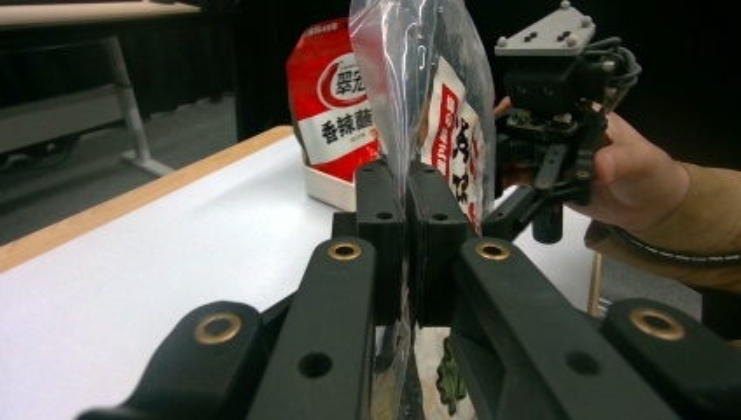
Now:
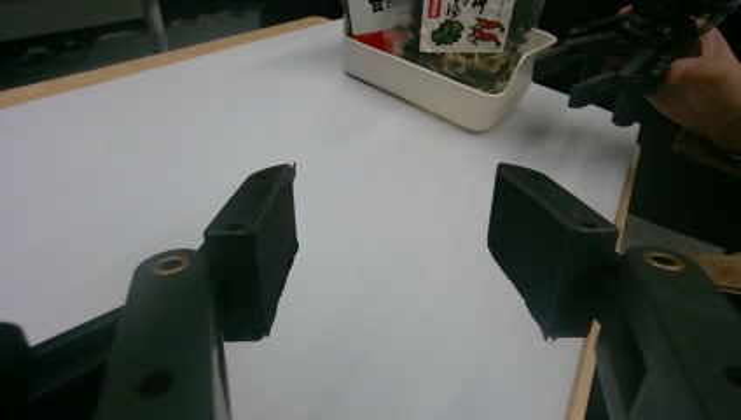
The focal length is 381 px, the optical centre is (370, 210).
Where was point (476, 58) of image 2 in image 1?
hidden
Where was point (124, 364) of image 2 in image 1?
on the gripper
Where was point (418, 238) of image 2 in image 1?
hidden
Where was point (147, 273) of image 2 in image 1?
on the gripper
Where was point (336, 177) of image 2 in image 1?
hidden
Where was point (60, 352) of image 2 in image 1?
on the gripper
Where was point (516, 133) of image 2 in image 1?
hidden
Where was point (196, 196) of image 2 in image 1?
hidden
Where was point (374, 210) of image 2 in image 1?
hidden
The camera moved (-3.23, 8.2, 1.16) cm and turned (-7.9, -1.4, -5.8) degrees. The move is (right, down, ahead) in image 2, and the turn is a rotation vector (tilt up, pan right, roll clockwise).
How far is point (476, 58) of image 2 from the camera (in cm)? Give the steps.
In image 1: hidden, so can't triangulate
Estimated depth: about 43.1 cm
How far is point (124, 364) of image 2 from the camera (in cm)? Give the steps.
In image 1: it moves with the camera, so can't triangulate
Estimated depth: about 5.2 cm
